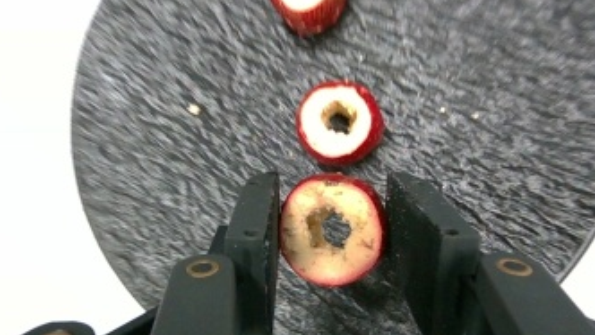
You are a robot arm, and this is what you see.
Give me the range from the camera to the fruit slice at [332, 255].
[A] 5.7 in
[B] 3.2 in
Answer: [B] 3.2 in
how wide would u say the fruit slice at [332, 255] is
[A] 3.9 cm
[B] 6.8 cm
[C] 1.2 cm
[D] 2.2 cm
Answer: [D] 2.2 cm
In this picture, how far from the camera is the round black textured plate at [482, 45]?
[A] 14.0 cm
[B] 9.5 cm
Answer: [A] 14.0 cm
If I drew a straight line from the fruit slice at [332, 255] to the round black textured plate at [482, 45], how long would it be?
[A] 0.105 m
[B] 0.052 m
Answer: [A] 0.105 m
